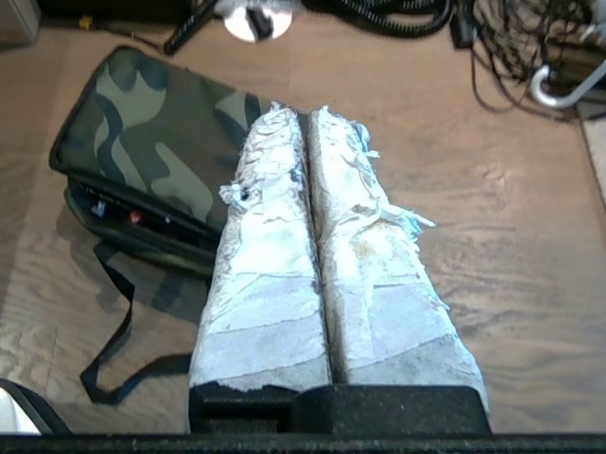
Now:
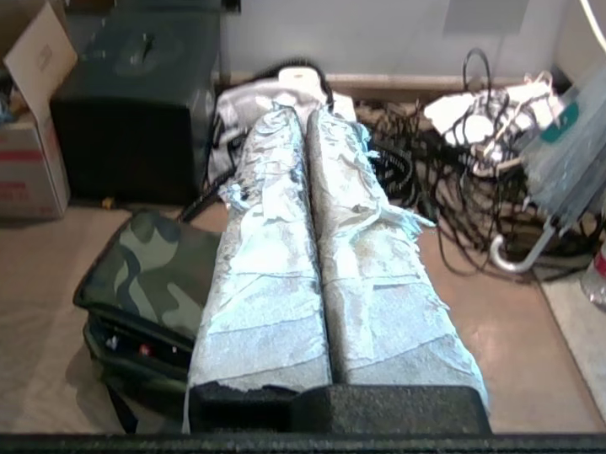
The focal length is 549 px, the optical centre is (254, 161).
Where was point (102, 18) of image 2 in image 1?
out of view
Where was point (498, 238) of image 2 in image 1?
[543, 69]
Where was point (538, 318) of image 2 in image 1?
[574, 163]
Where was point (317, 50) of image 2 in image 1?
out of view
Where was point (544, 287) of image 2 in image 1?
[585, 126]
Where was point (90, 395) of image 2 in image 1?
[84, 248]
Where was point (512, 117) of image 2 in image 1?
out of view
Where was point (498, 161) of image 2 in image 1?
out of view
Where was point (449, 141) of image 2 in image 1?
out of view
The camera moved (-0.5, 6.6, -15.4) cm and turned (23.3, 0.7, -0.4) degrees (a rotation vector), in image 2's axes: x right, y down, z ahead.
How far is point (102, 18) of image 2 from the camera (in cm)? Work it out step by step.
Match in image 1: out of view, so can't triangulate
Depth ~ 128.6 cm
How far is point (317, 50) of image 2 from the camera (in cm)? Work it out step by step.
Match in image 1: out of view, so can't triangulate
Depth ~ 132.8 cm
